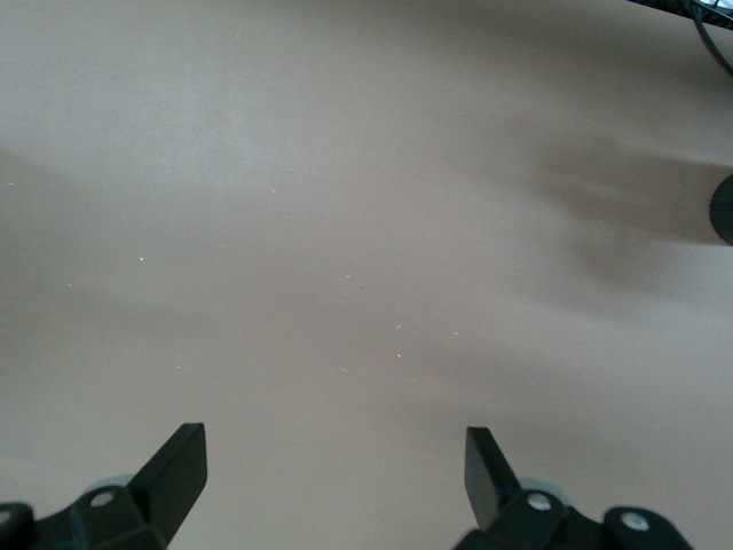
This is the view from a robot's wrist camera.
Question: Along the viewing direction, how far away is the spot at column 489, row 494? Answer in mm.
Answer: Approximately 119mm

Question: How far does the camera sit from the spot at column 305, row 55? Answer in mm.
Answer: Approximately 532mm

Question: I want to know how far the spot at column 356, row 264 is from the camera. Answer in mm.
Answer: Approximately 558mm

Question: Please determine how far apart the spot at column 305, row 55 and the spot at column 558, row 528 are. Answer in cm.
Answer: Approximately 55.5cm

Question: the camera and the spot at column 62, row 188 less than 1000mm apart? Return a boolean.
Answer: True

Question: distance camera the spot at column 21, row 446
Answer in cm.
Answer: Approximately 59.1cm

